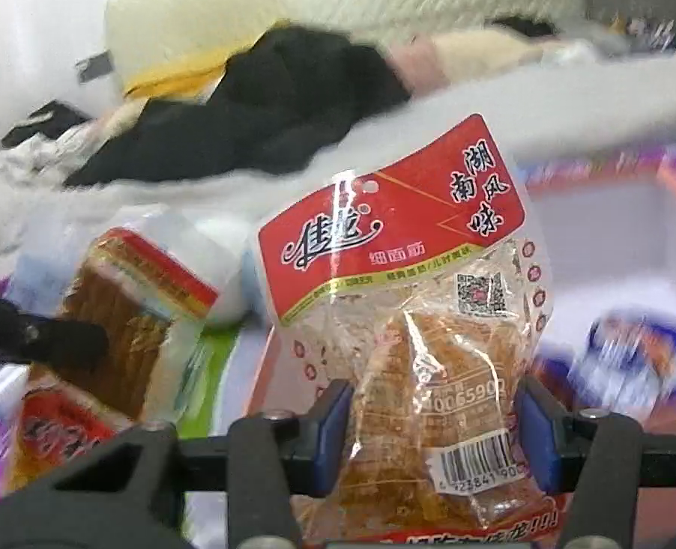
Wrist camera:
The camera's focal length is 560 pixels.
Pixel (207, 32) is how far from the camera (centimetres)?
183.3

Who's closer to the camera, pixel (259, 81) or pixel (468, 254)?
pixel (468, 254)

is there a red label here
yes

